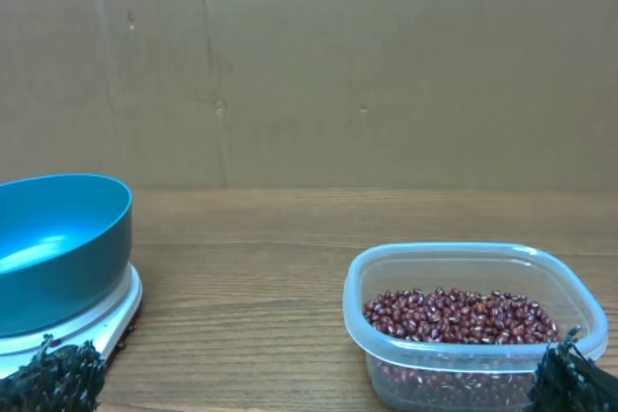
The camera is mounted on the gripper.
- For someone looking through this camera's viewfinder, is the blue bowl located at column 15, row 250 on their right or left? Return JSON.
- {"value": "left"}
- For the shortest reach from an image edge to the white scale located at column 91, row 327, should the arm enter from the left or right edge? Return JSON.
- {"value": "left"}
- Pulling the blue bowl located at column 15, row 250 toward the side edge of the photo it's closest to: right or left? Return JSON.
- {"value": "left"}
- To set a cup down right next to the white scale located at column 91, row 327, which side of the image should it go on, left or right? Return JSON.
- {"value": "left"}
